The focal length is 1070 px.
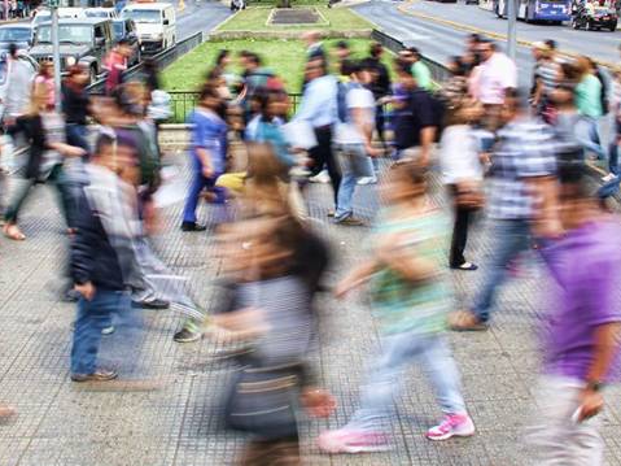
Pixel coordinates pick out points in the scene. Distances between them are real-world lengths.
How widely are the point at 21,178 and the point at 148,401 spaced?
5.08 metres

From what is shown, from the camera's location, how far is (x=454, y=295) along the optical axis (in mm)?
9262

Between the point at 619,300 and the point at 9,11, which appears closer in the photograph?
the point at 619,300

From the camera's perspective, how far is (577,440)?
504cm

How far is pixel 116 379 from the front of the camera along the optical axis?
7281 mm

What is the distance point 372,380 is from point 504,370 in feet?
5.91

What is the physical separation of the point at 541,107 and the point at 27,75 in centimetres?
649

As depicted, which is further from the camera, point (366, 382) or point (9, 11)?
point (9, 11)

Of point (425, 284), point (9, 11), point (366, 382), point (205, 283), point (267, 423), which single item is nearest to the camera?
point (267, 423)

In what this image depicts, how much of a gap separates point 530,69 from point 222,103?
22.1 m

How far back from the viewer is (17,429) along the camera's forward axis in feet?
21.4

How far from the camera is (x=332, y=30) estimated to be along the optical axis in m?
45.0

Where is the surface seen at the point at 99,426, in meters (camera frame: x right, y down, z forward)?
(-1.31, 1.19, 6.58)

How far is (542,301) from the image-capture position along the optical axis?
902cm

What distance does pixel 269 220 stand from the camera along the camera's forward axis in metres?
4.92

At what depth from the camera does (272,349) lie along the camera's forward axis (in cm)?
475

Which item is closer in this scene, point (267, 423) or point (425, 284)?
point (267, 423)

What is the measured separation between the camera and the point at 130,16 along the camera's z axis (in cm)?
4127

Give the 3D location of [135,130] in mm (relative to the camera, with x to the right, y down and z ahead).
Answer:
(-1388, -812, 8441)

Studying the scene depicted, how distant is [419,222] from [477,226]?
5.93 m

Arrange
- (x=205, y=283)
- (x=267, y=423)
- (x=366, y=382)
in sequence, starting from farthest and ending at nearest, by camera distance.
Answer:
(x=205, y=283)
(x=366, y=382)
(x=267, y=423)

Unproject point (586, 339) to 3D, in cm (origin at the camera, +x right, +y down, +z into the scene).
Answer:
(126, 49, 491)

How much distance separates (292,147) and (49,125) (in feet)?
8.05
